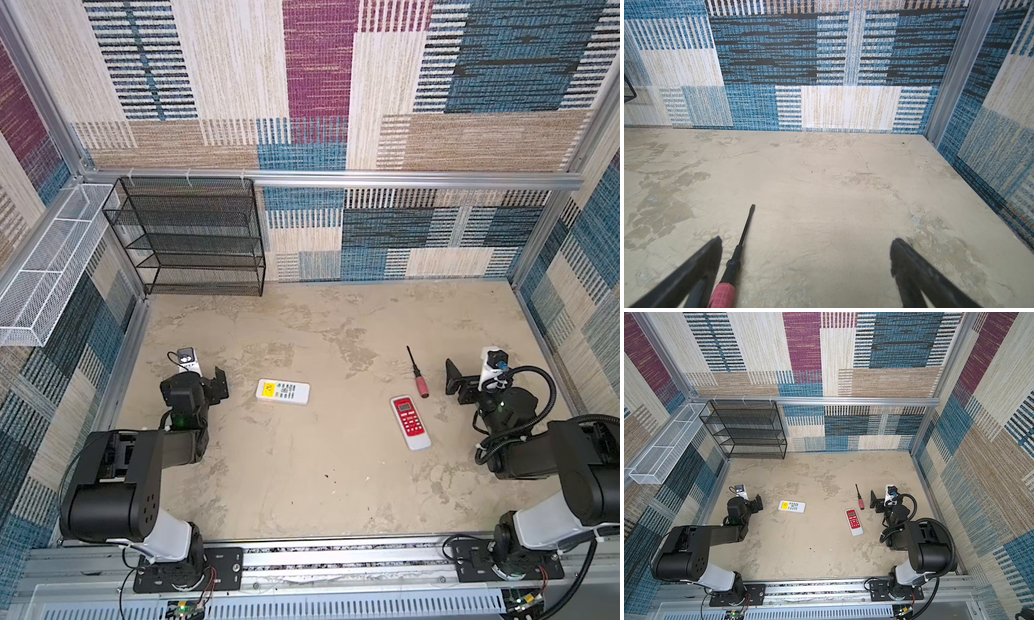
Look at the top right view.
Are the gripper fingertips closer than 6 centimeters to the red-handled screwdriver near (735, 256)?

No

